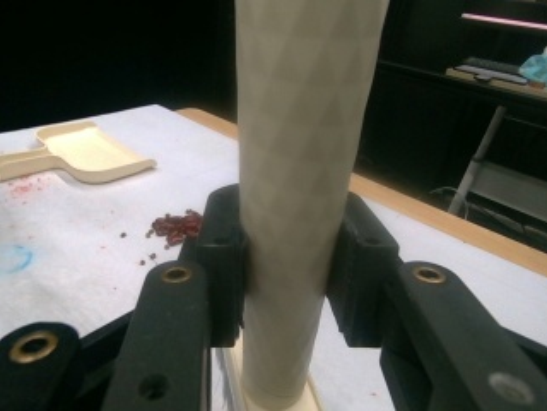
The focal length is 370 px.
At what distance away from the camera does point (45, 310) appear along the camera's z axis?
0.913 ft

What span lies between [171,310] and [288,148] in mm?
34

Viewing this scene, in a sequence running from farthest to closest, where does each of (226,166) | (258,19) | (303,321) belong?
(226,166) > (303,321) > (258,19)

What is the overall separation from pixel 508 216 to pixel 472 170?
369 mm

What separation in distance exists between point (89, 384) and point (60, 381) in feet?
0.04

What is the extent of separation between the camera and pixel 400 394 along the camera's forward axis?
7.0 centimetres

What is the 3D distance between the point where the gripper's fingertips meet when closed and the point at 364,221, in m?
0.03

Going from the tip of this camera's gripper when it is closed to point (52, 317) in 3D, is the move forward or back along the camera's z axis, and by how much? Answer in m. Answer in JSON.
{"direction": "forward", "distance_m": 0.161}

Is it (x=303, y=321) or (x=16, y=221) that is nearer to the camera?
(x=303, y=321)

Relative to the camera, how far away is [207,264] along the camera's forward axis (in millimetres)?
76

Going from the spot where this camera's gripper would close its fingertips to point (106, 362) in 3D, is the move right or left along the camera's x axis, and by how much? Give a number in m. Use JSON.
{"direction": "left", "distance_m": 0.032}

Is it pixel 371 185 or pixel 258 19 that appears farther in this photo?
pixel 371 185

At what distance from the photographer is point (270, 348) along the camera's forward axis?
102 millimetres

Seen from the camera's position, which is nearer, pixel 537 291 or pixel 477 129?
pixel 537 291

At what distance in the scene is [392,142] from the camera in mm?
1953

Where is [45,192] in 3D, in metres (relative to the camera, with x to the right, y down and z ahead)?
(-0.265, -0.015, 0.414)

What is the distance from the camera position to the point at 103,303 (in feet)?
0.96

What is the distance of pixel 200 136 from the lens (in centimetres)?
62.1

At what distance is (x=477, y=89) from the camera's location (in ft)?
3.38

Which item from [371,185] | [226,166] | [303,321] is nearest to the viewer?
[303,321]

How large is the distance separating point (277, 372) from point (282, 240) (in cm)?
5.4

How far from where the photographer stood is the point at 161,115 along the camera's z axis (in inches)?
26.73

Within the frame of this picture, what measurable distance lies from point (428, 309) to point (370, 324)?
22 millimetres

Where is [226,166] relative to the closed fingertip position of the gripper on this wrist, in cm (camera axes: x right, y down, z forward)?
(-7.1, -6.3, 42.8)

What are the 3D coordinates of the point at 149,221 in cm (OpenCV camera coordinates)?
(-13.6, 1.8, 39.8)

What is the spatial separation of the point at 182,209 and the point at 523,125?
148.6 cm

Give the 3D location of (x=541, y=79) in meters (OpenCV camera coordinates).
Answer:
(0.786, -0.371, 1.137)
